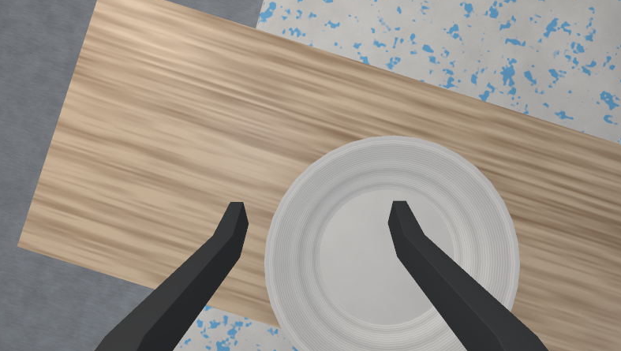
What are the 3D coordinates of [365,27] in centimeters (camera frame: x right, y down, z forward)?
(4.5, -12.1, 21.2)

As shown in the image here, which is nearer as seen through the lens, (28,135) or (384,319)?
(384,319)

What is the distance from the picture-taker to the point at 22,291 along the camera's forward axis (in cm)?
93.8

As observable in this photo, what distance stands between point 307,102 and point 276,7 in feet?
0.268

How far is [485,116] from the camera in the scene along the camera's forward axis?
21.1 centimetres

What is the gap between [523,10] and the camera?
211 millimetres

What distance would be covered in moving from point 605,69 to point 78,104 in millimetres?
430

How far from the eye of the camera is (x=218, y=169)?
0.213 metres

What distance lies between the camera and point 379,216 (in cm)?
20.8

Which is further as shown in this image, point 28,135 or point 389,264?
point 28,135

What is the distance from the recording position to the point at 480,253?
7.90 inches

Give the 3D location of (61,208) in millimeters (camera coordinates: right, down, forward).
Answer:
(-199, 27, 214)

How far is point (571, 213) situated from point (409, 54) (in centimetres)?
18.6

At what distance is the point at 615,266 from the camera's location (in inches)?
8.31

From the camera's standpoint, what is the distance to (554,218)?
21.1 cm

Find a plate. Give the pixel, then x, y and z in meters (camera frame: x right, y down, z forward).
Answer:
[356, 263], at (0.037, 0.070, 0.209)

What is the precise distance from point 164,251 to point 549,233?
12.30 inches
